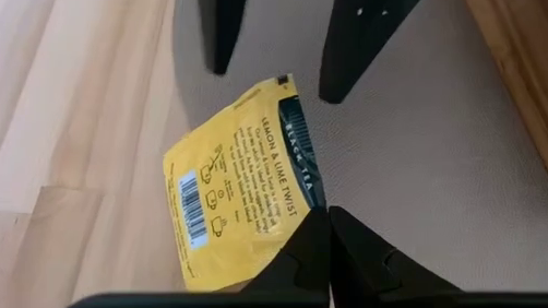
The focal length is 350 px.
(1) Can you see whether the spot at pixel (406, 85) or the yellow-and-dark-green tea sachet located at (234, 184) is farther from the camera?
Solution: Looks like the spot at pixel (406, 85).
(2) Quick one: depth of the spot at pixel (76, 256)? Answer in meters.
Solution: That's 0.147 meters.
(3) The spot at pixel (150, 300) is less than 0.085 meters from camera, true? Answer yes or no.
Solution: yes
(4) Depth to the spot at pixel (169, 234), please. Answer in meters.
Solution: It's roughly 0.153 meters from the lens.
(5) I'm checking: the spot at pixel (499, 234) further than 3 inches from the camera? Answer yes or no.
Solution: yes
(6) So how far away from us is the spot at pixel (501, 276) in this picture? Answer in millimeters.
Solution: I'd estimate 154 millimeters.
